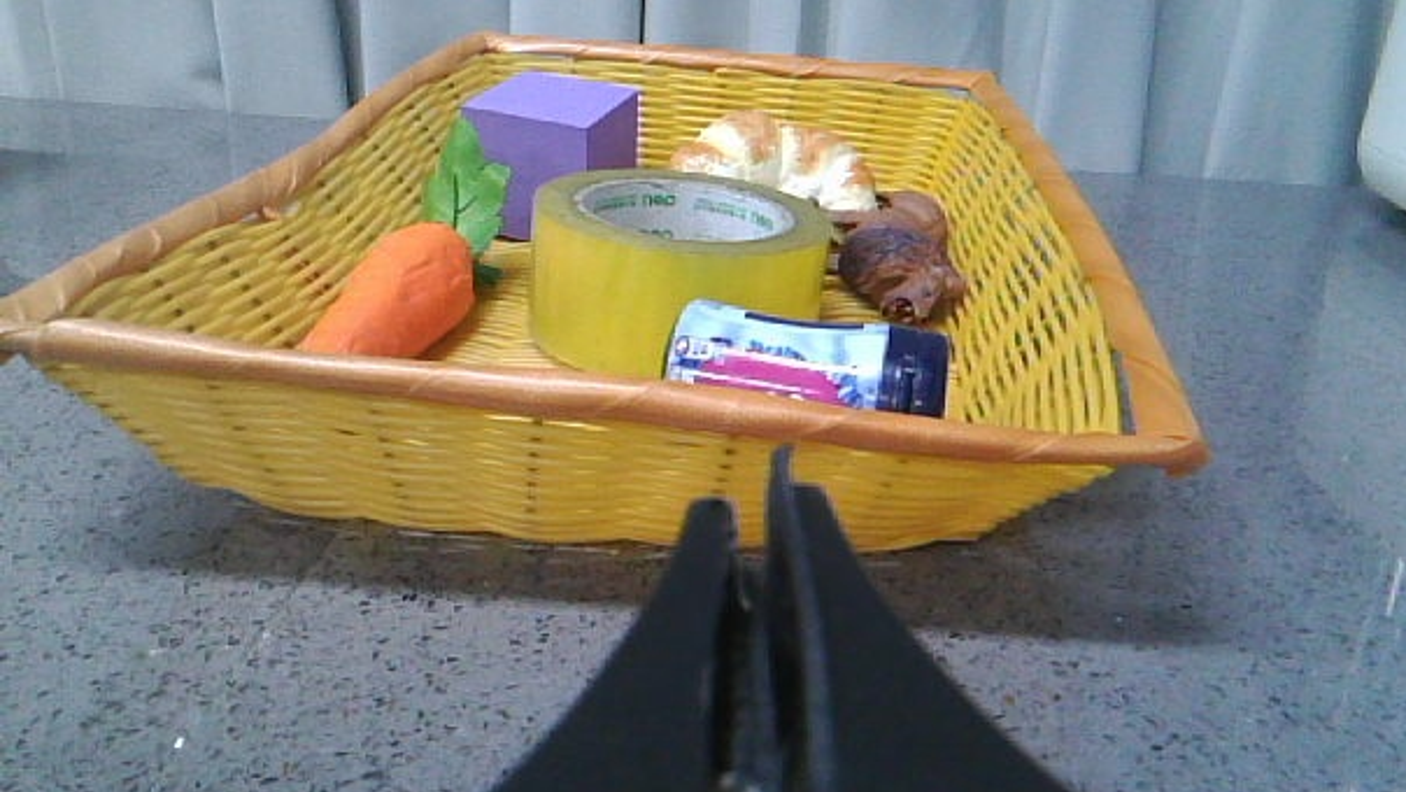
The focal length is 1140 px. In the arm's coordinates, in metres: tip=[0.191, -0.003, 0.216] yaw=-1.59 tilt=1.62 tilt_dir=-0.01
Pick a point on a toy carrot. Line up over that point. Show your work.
Toy carrot: pixel (399, 287)
Spot straight below the gripper: below the image
Error right in the image ≈ -0.119 m
Error up in the image ≈ 0.266 m
Image right, in the arm's axes = (cos(yaw), sin(yaw)) = (cos(-1.59), sin(-1.59)) = (-0.019, -1.000)
Image up, in the arm's axes = (-sin(yaw), cos(yaw)) = (1.000, -0.019)
Move = error right × image right + error up × image up = -0.119 × (-0.019, -1.000) + 0.266 × (1.000, -0.019) = (0.268, 0.114) m
Target = tip + move = (0.191, -0.003) + (0.268, 0.114) = (0.459, 0.111) m
Distance to move = √(0.268² + 0.114²) = 0.291 m
Lined up before moving (within 0.02 m)? 0.291 ≥ 0.02, so no
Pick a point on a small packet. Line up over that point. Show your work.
Small packet: pixel (808, 366)
Spot straight below the gripper: below the image
Error right in the image ≈ 0.015 m
Error up in the image ≈ 0.191 m
Image right, in the arm's axes = (cos(yaw), sin(yaw)) = (cos(-1.59), sin(-1.59)) = (-0.019, -1.000)
Image up, in the arm's axes = (-sin(yaw), cos(yaw)) = (1.000, -0.019)
Move = error right × image right + error up × image up = 0.015 × (-0.019, -1.000) + 0.191 × (1.000, -0.019) = (0.191, -0.019) m
Target = tip + move = (0.191, -0.003) + (0.191, -0.019) = (0.382, -0.022) m
Distance to move = √(0.191² + (-0.019)²) = 0.192 m
Lined up before moving (within 0.02 m)? 0.192 ≥ 0.02, so no
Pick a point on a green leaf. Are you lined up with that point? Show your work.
Green leaf: pixel (469, 187)
Spot straight below the gripper: below the image
Error right in the image ≈ -0.114 m
Error up in the image ≈ 0.348 m
Image right, in the arm's axes = (cos(yaw), sin(yaw)) = (cos(-1.59), sin(-1.59)) = (-0.019, -1.000)
Image up, in the arm's axes = (-sin(yaw), cos(yaw)) = (1.000, -0.019)
Move = error right × image right + error up × image up = -0.114 × (-0.019, -1.000) + 0.348 × (1.000, -0.019) = (0.350, 0.107) m
Target = tip + move = (0.191, -0.003) + (0.350, 0.107) = (0.541, 0.104) m
Distance to move = √(0.350² + 0.107²) = 0.366 m
Lined up (within 0.02 m)? 0.366 ≥ 0.02, so no
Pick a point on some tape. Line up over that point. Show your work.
Tape: pixel (676, 269)
Spot straight below the gripper: below the image
Error right in the image ≈ -0.025 m
Error up in the image ≈ 0.258 m
Image right, in the arm's axes = (cos(yaw), sin(yaw)) = (cos(-1.59), sin(-1.59)) = (-0.019, -1.000)
Image up, in the arm's axes = (-sin(yaw), cos(yaw)) = (1.000, -0.019)
Move = error right × image right + error up × image up = -0.025 × (-0.019, -1.000) + 0.258 × (1.000, -0.019) = (0.258, 0.020) m
Target = tip + move = (0.191, -0.003) + (0.258, 0.020) = (0.449, 0.017) m
Distance to move = √(0.258² + 0.020²) = 0.259 m
Lined up before moving (within 0.02 m)? 0.259 ≥ 0.02, so no
